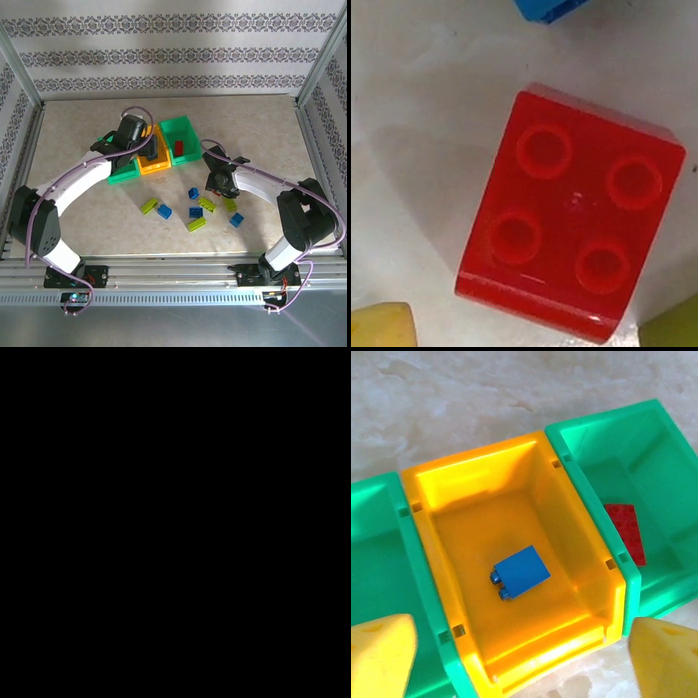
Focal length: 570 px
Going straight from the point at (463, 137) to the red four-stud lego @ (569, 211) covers thirty-two millimetres.
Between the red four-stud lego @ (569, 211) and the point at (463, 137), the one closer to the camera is the red four-stud lego @ (569, 211).
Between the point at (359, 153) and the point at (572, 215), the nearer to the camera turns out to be the point at (572, 215).
